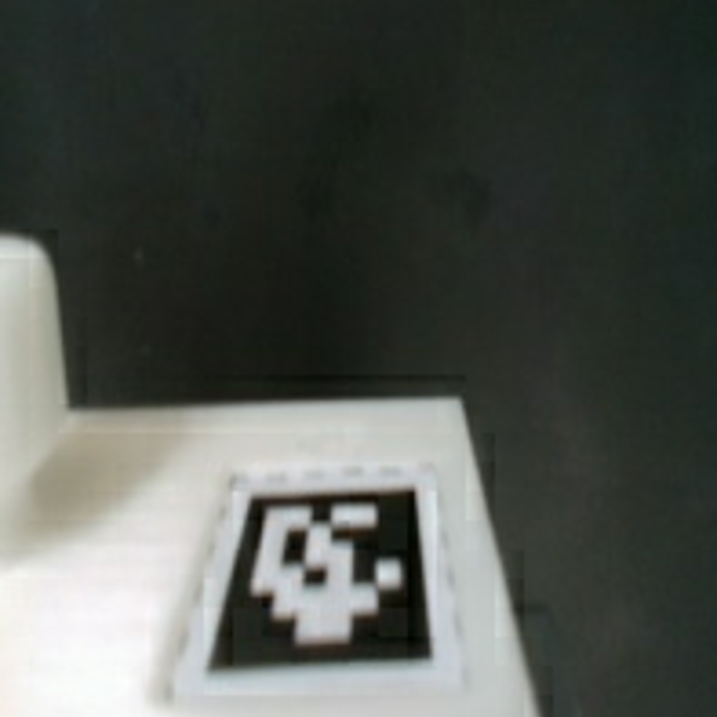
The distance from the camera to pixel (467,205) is 0.13 m.
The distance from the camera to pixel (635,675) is 0.15 m.
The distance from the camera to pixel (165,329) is 0.13 m.
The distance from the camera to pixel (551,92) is 0.12 m.
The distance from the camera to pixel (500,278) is 0.13 m.
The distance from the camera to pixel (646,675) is 0.15 m.
